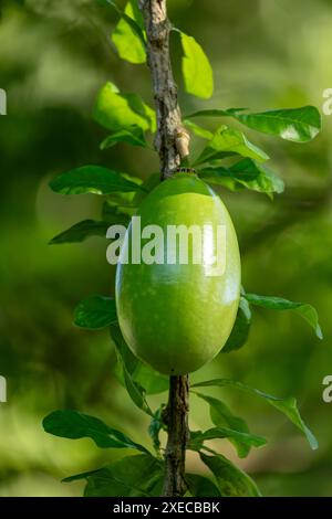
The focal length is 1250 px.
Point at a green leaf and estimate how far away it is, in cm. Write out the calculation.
Position in the image: (275, 122)
Opposite edges: (186, 116), (320, 126)
Size in the image = sqrt((320 - 186)**2 + (126 - 116)**2) = 134 px
True size ~ 11.1 cm
Depth = focal length * true size / size in the image = 1250 * 11.1 / 134 = 103.5 cm
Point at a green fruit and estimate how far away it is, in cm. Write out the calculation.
Position in the image: (178, 290)
Opposite edges: (169, 372), (189, 173)
Size in the image = sqrt((189 - 169)**2 + (372 - 173)**2) = 200 px
True size ~ 15.2 cm
Depth = focal length * true size / size in the image = 1250 * 15.2 / 200 = 95.0 cm
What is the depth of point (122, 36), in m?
1.158
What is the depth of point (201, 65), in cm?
114.1
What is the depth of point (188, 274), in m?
0.945
